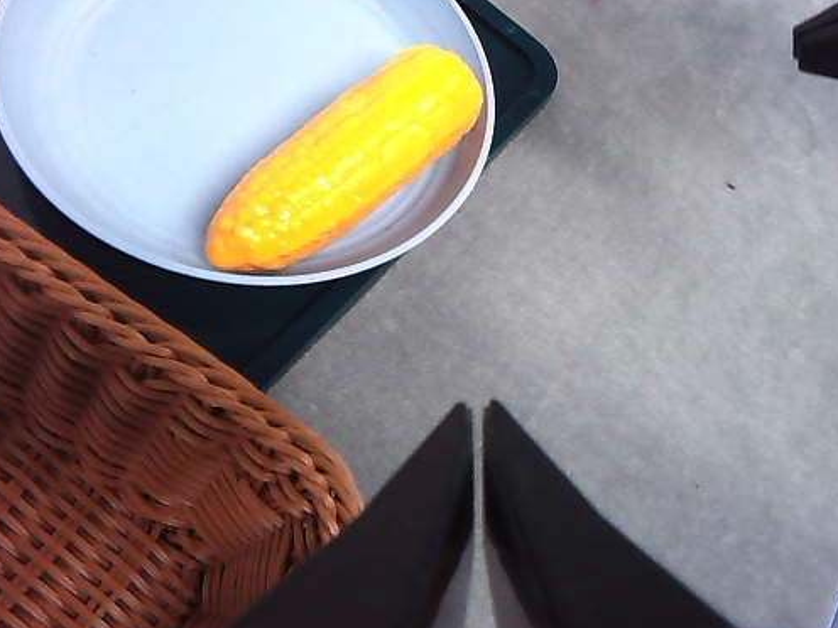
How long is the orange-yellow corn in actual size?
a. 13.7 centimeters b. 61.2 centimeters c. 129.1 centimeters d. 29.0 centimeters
a
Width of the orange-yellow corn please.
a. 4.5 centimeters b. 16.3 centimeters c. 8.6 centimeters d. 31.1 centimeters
a
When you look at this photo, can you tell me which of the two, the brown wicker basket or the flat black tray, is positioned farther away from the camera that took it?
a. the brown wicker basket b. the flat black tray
b
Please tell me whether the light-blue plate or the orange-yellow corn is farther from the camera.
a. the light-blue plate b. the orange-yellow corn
a
